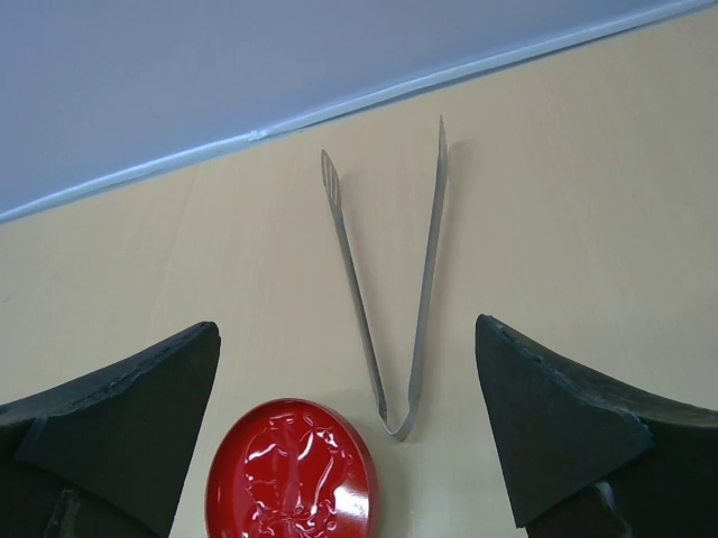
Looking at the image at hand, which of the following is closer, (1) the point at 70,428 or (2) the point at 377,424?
(1) the point at 70,428

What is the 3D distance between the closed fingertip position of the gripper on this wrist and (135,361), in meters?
0.07

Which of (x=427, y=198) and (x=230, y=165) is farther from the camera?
(x=230, y=165)

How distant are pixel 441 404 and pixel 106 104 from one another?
0.53 metres

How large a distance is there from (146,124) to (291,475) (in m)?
0.49

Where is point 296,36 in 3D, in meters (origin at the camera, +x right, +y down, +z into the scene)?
(-0.068, -0.249, 0.464)

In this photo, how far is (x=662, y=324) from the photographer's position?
26.7cm

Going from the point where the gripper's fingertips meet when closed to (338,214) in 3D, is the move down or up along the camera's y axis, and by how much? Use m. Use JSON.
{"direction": "up", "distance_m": 0.074}

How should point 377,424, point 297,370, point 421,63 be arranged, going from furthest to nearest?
point 421,63 → point 297,370 → point 377,424

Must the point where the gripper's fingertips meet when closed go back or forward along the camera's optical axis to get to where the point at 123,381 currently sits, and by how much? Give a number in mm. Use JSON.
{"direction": "back", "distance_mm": 56}

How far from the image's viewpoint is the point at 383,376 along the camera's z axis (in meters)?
0.31

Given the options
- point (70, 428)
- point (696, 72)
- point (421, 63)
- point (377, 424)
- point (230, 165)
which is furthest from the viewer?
point (230, 165)

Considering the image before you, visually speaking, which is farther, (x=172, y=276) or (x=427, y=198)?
(x=172, y=276)

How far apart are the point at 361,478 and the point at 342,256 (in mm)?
192

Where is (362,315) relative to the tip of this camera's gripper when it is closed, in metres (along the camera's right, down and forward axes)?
(0.006, 0.015, 0.197)

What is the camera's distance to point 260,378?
1.135ft

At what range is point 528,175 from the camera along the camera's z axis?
0.37 m

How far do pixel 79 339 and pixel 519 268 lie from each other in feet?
1.41

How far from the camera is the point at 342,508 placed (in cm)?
24.9

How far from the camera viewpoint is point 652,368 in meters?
0.26

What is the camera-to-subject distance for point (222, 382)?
0.36 metres

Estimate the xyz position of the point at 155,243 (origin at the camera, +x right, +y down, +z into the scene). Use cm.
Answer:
(-23.2, -3.2, 49.7)

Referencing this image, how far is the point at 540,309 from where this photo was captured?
0.981ft

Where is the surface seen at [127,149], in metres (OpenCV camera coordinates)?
(-0.318, -0.167, 0.598)

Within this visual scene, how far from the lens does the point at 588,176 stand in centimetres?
34.8

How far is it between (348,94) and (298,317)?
11.45 inches
